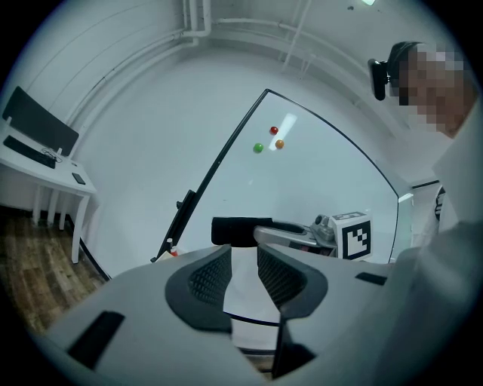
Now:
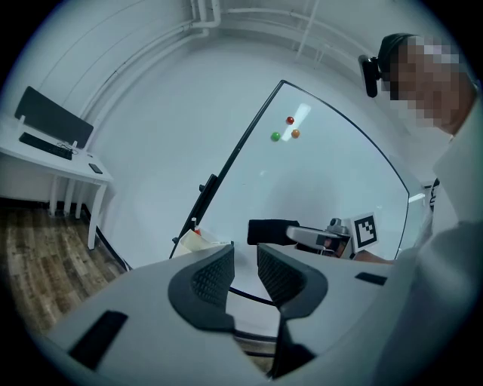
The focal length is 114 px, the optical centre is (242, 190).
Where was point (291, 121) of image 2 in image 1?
[275, 131]
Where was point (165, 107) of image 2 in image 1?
[146, 116]
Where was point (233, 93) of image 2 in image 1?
[216, 103]
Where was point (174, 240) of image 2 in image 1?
[152, 260]
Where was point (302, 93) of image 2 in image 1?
[287, 102]
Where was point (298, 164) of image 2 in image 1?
[283, 176]
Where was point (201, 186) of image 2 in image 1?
[178, 203]
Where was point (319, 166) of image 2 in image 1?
[306, 177]
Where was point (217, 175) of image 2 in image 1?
[196, 190]
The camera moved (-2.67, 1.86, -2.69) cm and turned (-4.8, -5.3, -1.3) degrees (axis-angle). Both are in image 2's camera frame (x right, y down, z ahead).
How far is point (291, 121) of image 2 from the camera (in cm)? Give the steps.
Match in image 1: (275, 131)
Lens distortion: too large to triangulate
Estimated depth ≈ 37.6 cm
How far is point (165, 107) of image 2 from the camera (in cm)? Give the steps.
Match in image 1: (146, 116)
Lens distortion: too large to triangulate
Estimated depth ≈ 39.7 cm
